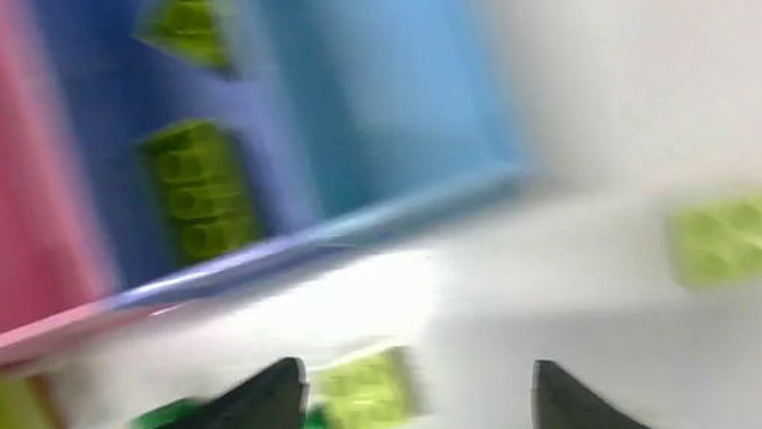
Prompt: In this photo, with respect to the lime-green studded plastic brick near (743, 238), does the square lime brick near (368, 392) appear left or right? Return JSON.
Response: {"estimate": "left"}

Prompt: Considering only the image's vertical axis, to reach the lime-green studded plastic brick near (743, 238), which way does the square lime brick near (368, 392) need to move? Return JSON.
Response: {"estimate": "up"}

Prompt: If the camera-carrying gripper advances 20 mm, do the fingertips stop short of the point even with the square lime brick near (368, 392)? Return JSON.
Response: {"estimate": true}

